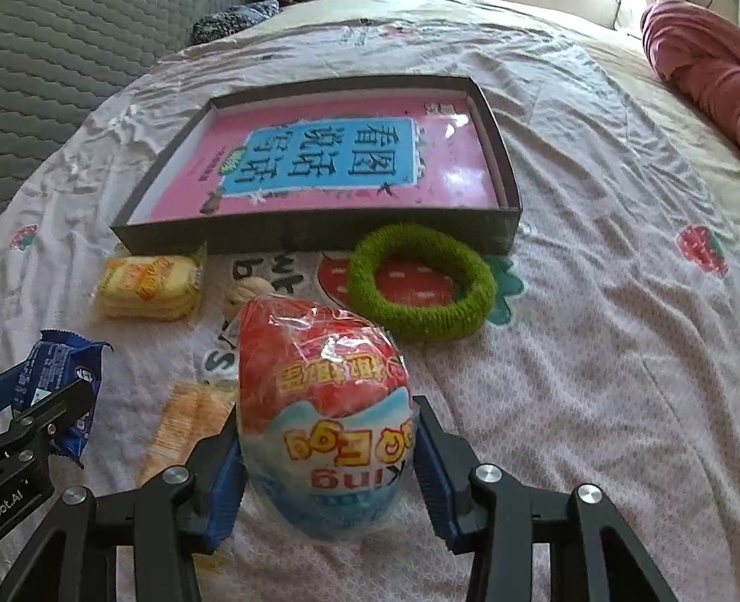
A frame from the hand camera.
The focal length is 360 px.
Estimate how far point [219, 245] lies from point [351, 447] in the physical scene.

8.0 inches.

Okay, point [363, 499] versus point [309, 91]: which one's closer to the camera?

Point [363, 499].

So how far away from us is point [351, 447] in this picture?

3.1 inches.

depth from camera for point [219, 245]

9.3 inches.

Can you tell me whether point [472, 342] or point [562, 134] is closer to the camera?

Point [472, 342].

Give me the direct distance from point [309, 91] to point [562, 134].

10.9 inches.

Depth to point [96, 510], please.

2.1 inches.

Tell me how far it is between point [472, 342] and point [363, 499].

4.5 inches.

